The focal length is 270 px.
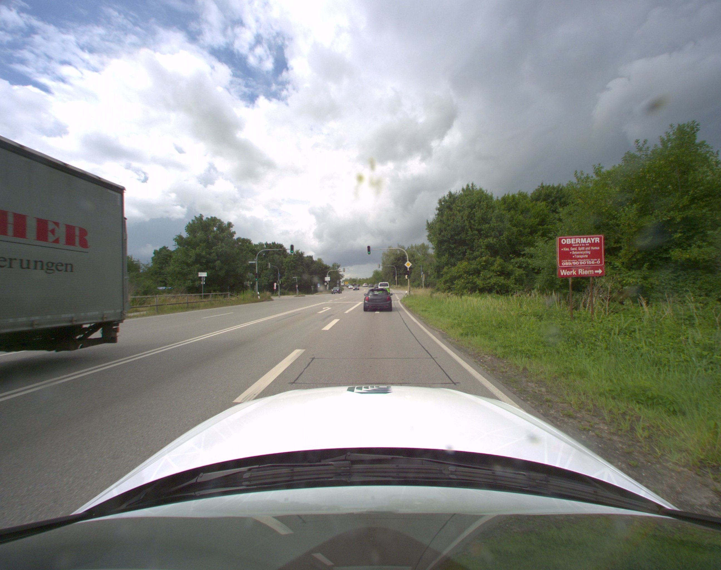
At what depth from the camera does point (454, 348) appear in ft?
21.2

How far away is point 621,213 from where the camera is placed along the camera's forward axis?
9727 millimetres

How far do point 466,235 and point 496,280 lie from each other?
188 inches

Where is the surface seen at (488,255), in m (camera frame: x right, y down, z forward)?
(10.47, -2.37, 22.88)

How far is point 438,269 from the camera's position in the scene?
2822 centimetres

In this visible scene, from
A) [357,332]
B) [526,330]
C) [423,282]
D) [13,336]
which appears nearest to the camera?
[13,336]

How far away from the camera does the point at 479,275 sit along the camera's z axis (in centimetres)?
2332

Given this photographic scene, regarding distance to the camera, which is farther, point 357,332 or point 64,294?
point 357,332

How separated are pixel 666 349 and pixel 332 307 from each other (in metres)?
17.1

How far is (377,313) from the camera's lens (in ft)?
49.1

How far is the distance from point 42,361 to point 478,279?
74.5ft

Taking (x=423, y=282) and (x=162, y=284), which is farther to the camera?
(x=423, y=282)

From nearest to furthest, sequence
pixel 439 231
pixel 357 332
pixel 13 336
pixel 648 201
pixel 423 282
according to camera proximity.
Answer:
pixel 13 336 < pixel 357 332 < pixel 648 201 < pixel 439 231 < pixel 423 282

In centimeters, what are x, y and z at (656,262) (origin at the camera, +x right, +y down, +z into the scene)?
(1111, -80, 1032)

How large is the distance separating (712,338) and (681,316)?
3.06 metres

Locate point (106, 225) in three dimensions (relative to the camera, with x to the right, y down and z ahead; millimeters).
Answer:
(-5762, -1279, 5996)

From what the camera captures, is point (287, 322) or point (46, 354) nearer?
point (46, 354)

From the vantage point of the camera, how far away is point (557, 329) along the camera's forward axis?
6607mm

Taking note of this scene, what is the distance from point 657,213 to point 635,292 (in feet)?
9.26

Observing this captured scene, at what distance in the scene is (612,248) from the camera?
12.6 m

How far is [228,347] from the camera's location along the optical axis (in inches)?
269

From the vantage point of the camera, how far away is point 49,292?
485cm

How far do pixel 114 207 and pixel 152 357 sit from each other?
346 centimetres
